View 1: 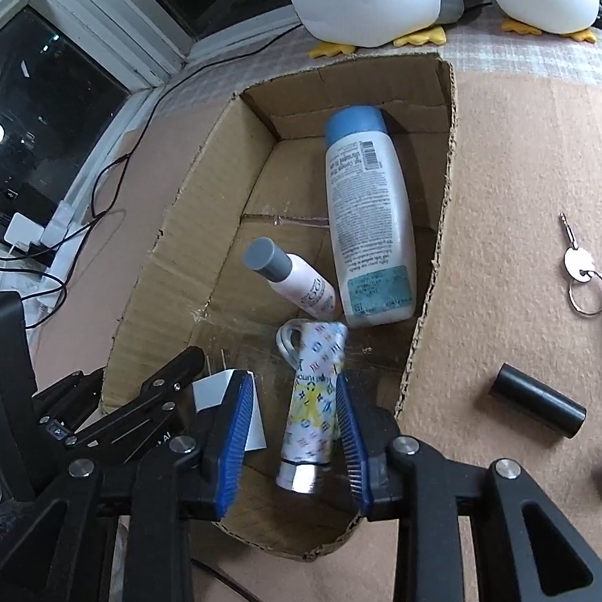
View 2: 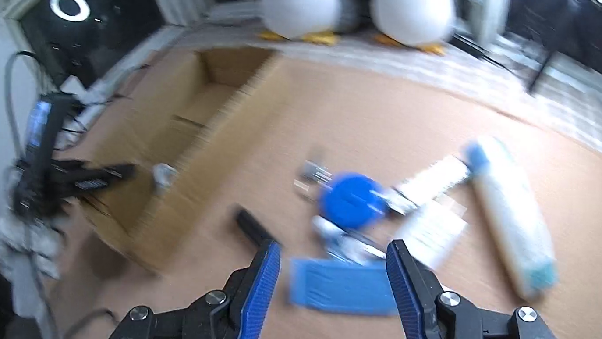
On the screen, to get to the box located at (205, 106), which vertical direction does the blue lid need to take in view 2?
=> up
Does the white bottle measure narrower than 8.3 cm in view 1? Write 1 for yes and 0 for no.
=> 1
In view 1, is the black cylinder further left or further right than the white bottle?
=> right
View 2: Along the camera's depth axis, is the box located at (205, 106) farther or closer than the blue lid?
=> farther
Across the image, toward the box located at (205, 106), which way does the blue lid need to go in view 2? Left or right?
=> left
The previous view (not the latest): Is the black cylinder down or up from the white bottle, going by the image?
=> down
